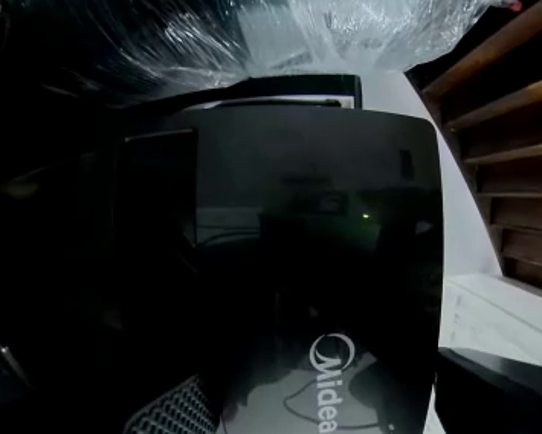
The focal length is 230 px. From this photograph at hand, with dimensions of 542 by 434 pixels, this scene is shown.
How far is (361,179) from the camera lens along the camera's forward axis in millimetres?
65

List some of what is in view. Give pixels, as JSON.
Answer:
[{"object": "glossy panel", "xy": [335, 353]}]

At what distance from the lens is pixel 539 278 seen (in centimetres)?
90.9

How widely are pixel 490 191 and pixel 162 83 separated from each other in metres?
1.81

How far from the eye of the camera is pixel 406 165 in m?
0.06

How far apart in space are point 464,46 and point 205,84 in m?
1.26

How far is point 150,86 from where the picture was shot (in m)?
0.52

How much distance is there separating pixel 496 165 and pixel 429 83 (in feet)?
2.32

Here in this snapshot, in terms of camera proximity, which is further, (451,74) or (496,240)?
(496,240)

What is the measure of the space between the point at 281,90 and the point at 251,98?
12.3 centimetres

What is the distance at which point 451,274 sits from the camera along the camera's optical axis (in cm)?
146.0

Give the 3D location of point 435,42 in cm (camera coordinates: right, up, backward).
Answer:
(28.0, 34.2, -30.8)

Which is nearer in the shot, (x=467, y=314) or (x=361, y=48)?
(x=361, y=48)

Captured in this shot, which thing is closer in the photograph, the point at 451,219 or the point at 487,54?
the point at 487,54

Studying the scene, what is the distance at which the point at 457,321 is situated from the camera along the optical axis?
1.92 m

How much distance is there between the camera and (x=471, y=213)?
1299 millimetres

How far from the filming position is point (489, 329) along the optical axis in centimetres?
140.6

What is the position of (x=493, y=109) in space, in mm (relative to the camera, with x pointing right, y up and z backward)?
(1132, 632, -821)
